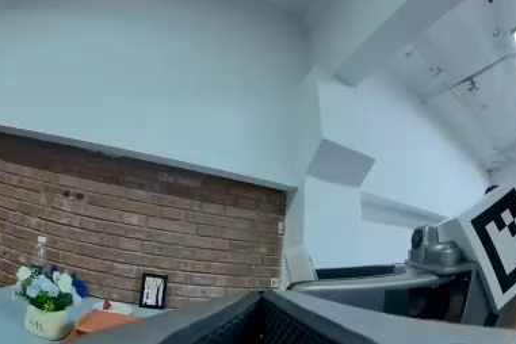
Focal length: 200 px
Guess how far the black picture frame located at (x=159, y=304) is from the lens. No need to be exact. around 31 inches
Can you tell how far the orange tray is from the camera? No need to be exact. around 16 inches
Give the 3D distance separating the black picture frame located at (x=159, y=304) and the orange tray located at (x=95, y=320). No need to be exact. around 17 inches
